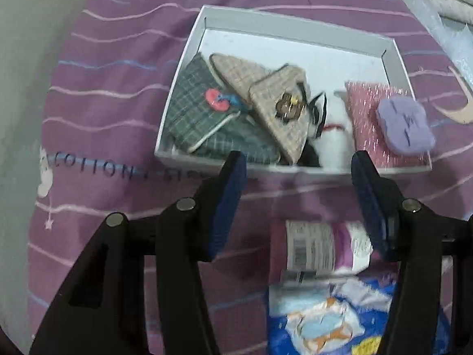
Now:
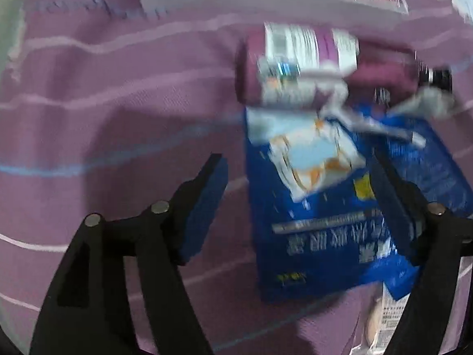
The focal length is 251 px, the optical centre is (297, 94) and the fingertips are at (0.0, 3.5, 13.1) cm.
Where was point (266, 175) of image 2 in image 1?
[282, 341]
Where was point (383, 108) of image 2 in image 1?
[390, 280]
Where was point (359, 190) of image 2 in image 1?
[355, 352]
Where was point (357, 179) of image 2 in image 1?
[355, 345]
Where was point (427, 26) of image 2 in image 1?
[450, 170]
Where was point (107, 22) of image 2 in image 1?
[128, 186]
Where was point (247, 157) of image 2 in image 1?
[268, 326]
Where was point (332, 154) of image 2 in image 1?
[338, 326]
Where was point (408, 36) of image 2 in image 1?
[429, 186]
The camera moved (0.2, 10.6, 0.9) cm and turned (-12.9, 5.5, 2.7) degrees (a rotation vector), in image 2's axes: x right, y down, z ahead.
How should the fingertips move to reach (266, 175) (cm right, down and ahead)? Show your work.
In image 1: (282, 341)
Lens distortion: too large to triangulate
Depth by eye ≈ 14.7 cm
Right of the camera ≈ -1.8 cm
Down from the camera ≈ 5.0 cm
Offset = (right, down, depth) − fingertips = (-1.8, 5.0, 14.7) − (0.0, 3.5, 13.1) = (-1.8, 1.5, 1.6) cm
Would closing now pinch that exact spot? no
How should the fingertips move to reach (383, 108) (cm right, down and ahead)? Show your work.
In image 1: (390, 280)
Lens distortion: too large to triangulate
Depth by eye ≈ 19.4 cm
Right of the camera ≈ 7.0 cm
Down from the camera ≈ 1.2 cm
Offset = (right, down, depth) − fingertips = (7.0, 1.2, 19.4) − (0.0, 3.5, 13.1) = (7.0, -2.3, 6.3) cm
Would closing now pinch that exact spot? no
